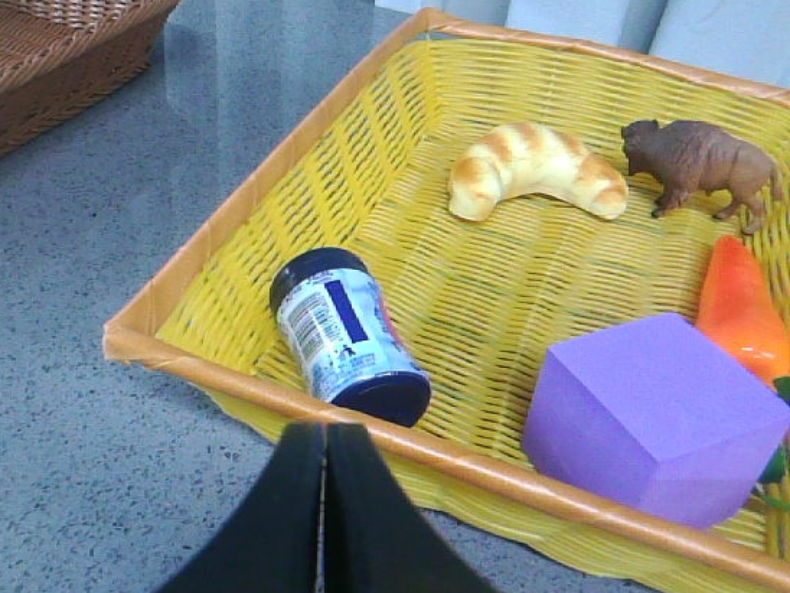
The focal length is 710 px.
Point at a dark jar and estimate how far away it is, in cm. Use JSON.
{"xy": [346, 336], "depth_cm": 26.6}
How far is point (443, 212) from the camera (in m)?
0.431
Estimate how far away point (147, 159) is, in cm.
46.4
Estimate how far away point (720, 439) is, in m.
0.234
